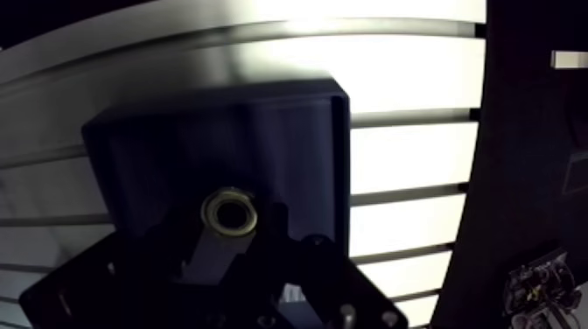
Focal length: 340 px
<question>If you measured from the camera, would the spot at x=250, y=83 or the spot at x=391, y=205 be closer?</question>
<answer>the spot at x=250, y=83</answer>
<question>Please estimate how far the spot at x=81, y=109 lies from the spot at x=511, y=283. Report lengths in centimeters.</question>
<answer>207.6 cm</answer>
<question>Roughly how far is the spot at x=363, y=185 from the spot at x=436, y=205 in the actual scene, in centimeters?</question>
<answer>5.4 cm</answer>
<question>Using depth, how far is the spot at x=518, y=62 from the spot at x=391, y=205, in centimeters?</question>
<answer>128.9 cm</answer>
